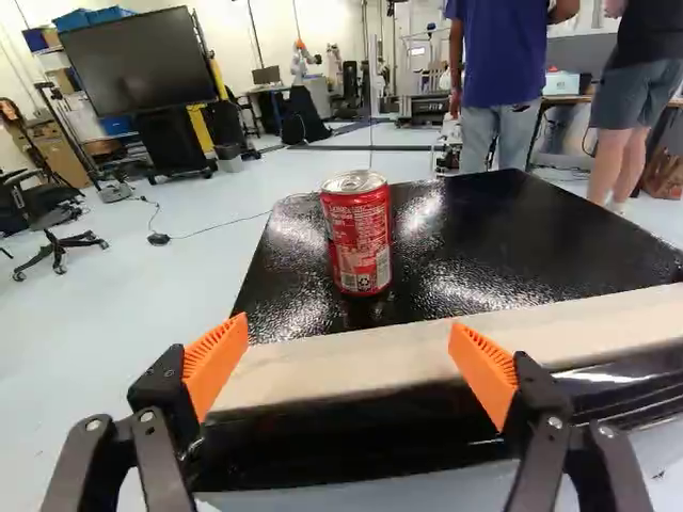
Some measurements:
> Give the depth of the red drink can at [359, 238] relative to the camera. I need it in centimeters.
23.5 centimeters
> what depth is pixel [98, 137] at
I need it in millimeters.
3888 millimeters
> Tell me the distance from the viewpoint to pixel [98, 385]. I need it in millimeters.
1098 millimeters
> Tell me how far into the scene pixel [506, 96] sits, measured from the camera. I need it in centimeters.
138.9 centimeters
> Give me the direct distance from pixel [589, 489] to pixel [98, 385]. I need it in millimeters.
1625 millimeters
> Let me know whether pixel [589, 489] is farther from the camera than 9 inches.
No
